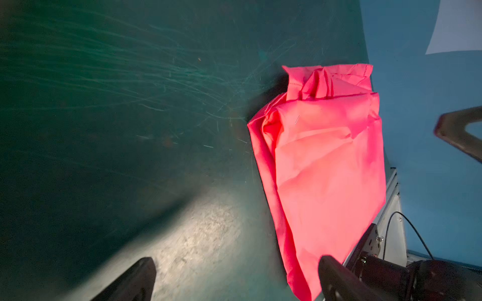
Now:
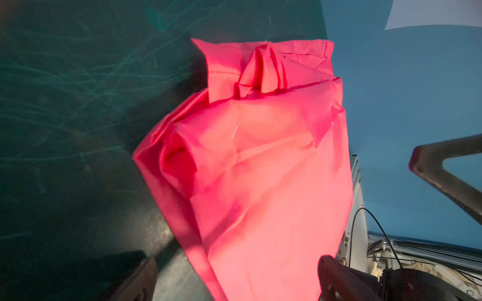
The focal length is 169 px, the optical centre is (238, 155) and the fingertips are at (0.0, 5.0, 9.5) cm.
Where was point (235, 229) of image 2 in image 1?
[294, 180]
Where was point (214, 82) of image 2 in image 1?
[290, 89]
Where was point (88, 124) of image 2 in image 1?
[233, 105]
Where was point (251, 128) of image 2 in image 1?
[308, 119]
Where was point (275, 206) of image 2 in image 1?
[318, 174]
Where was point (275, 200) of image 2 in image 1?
[320, 168]
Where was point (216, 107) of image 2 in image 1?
[290, 103]
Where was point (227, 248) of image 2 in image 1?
[289, 191]
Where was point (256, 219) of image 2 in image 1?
[307, 177]
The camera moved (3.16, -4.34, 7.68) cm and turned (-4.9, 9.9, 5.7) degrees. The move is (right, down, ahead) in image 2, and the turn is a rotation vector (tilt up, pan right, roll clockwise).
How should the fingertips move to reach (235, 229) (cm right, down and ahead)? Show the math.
In image 1: (294, 180)
Lens distortion: small
Without the rotation = (294, 180) rotated by (4.9, -9.9, -5.7) degrees = (264, 161)
Shift in y = 161 - 229 = -68 px
Pixels from centre = 161 - 155 = 6 px
Depth = (focal length * move down - pixels from centre * move ahead) / shift = (169 * (-4.34) - 6 * 7.68) / (-68) = (-733.46 - 46.08) / (-68) = -779.54 / (-68) = 11.5 cm
Right of the camera: about -0.2 cm
Down from the camera: about 4.7 cm
From the fingertips = (right, down, depth) - fingertips = (-0.2, 4.7, 11.5) - (0.0, 5.0, 9.5) = (-0.2, -0.3, 2.0) cm
Between the fingers? no
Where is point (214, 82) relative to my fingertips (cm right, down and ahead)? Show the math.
In image 1: (290, 89)
Lens distortion: small
Without the rotation = (290, 89) rotated by (4.9, -9.9, -5.7) degrees = (253, 71)
Shift in x = 253 - 214 = 39 px
Pixels from centre = 253 - 238 = 15 px
Depth = (focal length * move right - pixels from centre * move ahead) / shift = (169 * 3.16 - 15 * 7.68) / 39 = (534.04 - 115.2) / 39 = 418.84 / 39 = 10.7 cm
Right of the camera: about -1.5 cm
Down from the camera: about -4.4 cm
From the fingertips = (right, down, depth) - fingertips = (-1.5, -4.4, 10.7) - (0.0, 5.0, 9.5) = (-1.5, -9.4, 1.2) cm
Between the fingers? no
